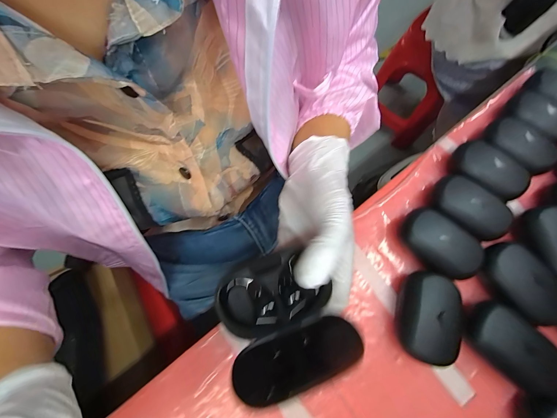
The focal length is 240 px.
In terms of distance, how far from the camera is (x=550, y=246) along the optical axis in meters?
0.255

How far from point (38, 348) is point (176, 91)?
0.245 metres

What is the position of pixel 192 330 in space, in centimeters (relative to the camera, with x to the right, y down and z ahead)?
(-18.3, 25.6, 50.3)

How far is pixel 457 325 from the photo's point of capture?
227 mm

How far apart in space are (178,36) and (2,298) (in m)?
0.252

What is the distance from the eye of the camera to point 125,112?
0.153 m

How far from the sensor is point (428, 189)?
0.996ft

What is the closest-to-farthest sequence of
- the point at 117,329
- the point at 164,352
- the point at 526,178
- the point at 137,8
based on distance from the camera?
the point at 137,8 → the point at 526,178 → the point at 117,329 → the point at 164,352

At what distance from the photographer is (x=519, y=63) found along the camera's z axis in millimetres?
659

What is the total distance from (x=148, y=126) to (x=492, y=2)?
0.909 m

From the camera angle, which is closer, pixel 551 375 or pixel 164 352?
pixel 551 375

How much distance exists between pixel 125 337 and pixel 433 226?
508mm

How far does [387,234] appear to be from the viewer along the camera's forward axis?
0.290 meters

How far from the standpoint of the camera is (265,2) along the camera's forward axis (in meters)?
0.113

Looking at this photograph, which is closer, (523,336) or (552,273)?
(523,336)

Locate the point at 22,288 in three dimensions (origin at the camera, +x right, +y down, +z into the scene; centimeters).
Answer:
(-23.5, 7.3, 21.8)

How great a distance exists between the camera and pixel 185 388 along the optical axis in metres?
0.235

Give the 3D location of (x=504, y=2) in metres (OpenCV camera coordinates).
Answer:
(0.558, -0.510, 0.587)

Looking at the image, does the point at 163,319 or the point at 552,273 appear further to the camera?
the point at 163,319

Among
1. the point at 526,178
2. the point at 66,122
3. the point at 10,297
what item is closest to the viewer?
the point at 66,122

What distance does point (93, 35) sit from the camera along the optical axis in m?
0.127

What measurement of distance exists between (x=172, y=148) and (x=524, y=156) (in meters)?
0.398

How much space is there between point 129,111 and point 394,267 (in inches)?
11.41
